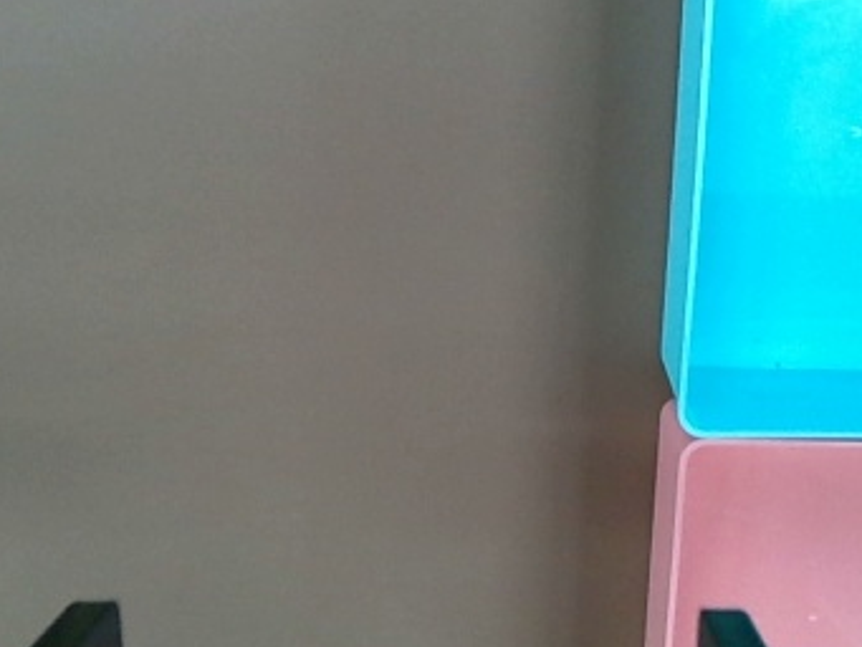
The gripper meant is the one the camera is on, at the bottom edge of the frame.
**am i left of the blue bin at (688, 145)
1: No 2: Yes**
2

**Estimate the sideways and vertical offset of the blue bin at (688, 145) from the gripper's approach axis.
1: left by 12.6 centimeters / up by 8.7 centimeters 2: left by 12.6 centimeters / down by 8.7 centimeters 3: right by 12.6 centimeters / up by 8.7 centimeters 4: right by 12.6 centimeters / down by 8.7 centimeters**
3

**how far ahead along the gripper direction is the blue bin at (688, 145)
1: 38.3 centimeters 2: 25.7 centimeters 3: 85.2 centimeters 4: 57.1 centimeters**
1

